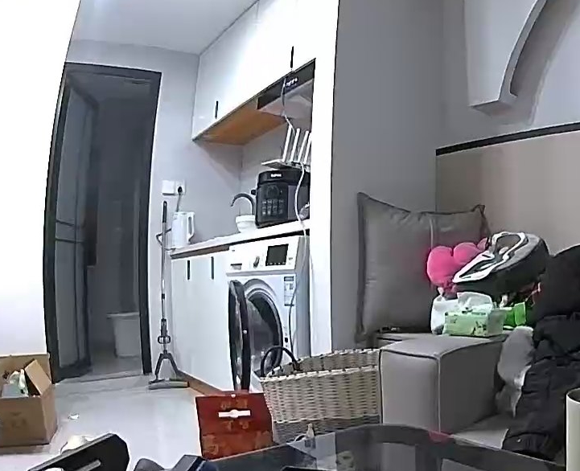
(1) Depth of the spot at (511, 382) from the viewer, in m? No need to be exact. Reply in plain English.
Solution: Seen from the camera, the spot at (511, 382) lies at a depth of 1.0m.
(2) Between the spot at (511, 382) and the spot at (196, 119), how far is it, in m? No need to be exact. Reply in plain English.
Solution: The estimated distance from the spot at (511, 382) to the spot at (196, 119) is 3.0m.
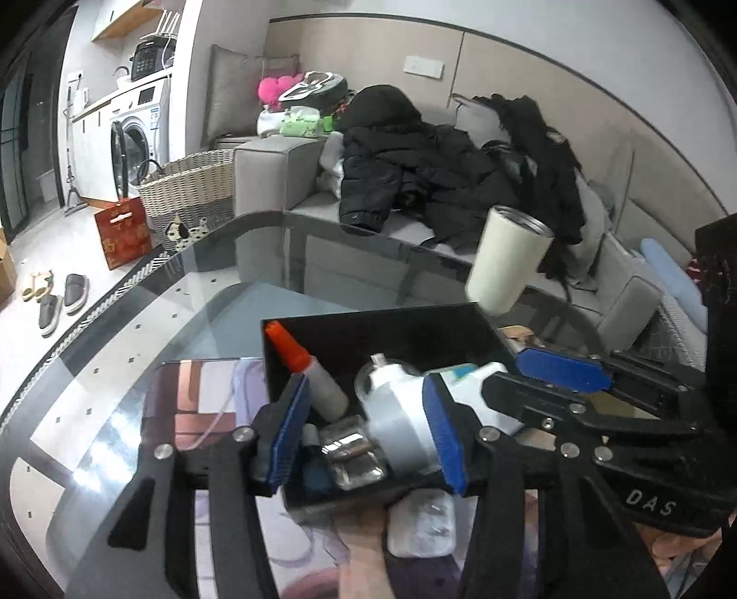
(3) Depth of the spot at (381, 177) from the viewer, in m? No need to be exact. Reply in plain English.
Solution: Seen from the camera, the spot at (381, 177) lies at a depth of 0.7m.
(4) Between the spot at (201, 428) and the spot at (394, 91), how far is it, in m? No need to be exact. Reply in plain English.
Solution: The estimated distance from the spot at (201, 428) to the spot at (394, 91) is 1.1m.
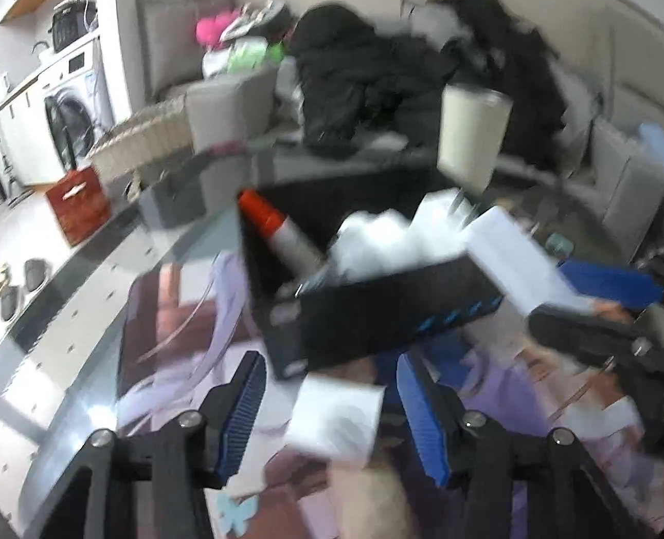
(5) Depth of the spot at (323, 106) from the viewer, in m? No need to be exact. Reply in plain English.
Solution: Seen from the camera, the spot at (323, 106) lies at a depth of 0.7m.
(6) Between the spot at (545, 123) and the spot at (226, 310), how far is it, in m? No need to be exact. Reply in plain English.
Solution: The estimated distance from the spot at (545, 123) to the spot at (226, 310) is 0.8m.
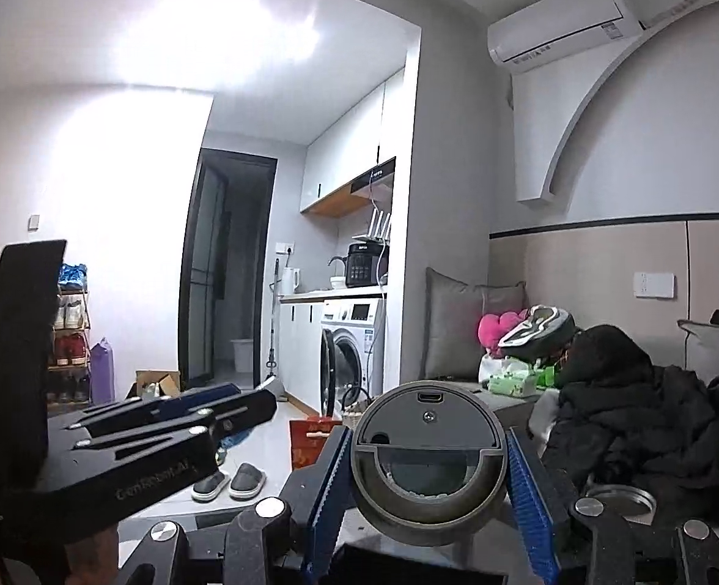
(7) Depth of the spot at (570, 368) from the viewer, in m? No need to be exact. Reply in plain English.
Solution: Seen from the camera, the spot at (570, 368) lies at a depth of 1.0m.
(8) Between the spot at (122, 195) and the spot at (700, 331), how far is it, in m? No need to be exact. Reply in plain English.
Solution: The estimated distance from the spot at (122, 195) to the spot at (700, 331) is 3.1m.
